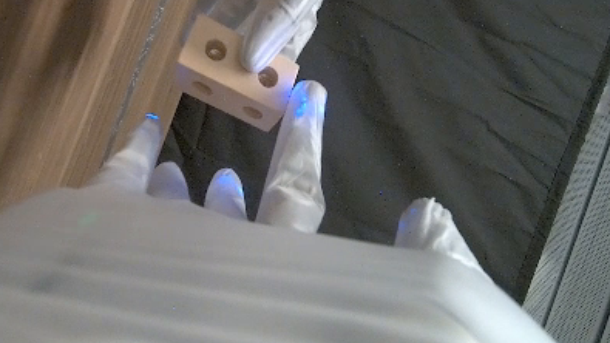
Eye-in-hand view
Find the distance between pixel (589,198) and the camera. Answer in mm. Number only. 1399
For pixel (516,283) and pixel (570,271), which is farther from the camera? pixel (570,271)
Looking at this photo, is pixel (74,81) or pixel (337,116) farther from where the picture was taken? pixel (337,116)
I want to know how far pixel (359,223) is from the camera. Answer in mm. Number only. 744
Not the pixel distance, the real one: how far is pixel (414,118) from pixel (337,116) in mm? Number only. 162
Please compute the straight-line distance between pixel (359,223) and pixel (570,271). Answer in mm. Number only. 1070
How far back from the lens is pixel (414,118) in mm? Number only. 754
